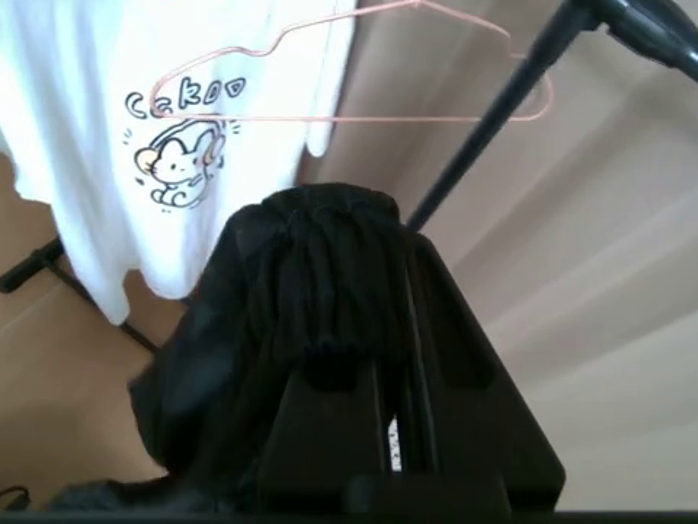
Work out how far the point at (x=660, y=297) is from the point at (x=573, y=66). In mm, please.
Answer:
369 millimetres
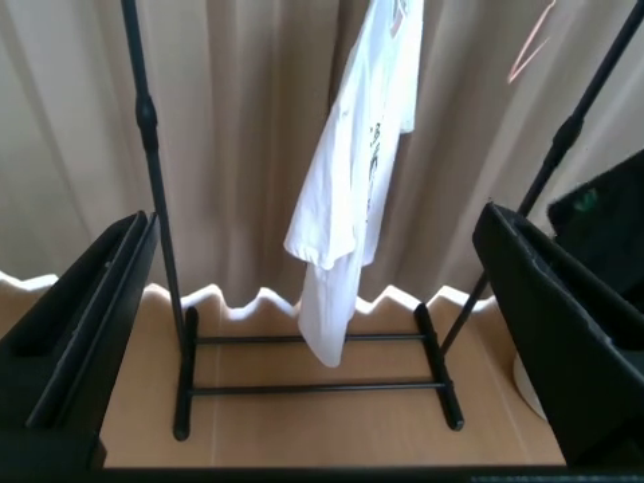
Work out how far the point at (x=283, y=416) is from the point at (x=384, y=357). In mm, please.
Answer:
357 millimetres
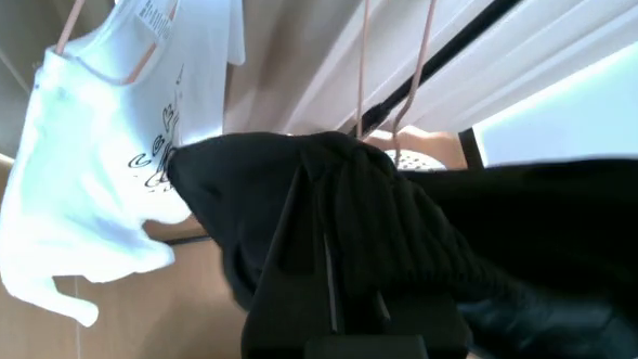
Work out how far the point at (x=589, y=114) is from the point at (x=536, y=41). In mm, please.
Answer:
434 millimetres
